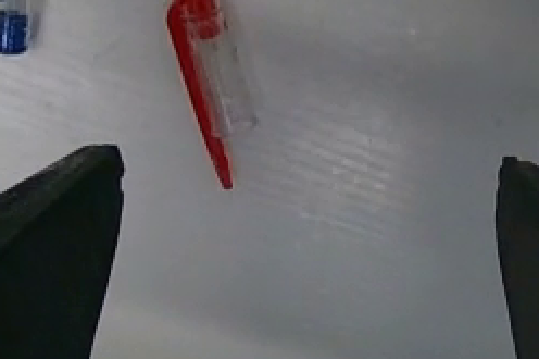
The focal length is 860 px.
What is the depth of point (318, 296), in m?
0.22
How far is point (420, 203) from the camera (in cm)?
21.4
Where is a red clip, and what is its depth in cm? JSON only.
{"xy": [198, 27], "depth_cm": 19.0}
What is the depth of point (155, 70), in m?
0.20
